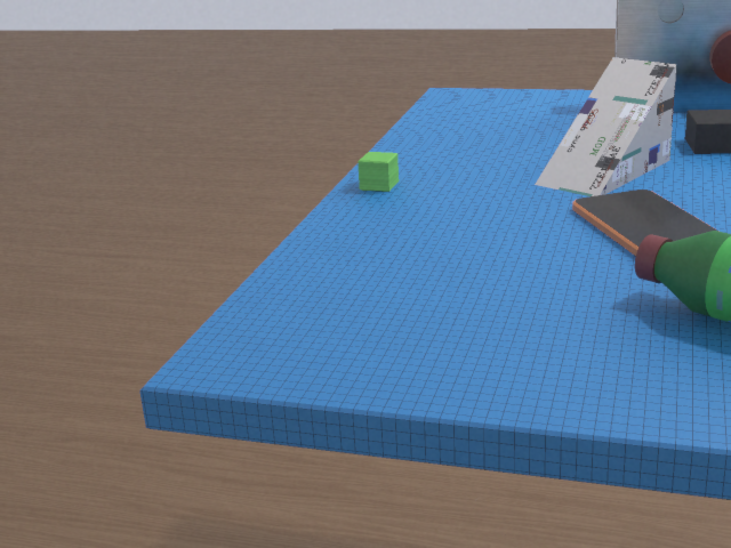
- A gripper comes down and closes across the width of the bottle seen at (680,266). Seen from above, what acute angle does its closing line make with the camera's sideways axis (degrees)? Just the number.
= 45
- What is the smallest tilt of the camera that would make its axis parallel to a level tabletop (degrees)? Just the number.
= 24
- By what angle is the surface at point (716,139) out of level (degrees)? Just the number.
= 90
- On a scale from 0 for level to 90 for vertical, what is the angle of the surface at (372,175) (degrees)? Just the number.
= 90
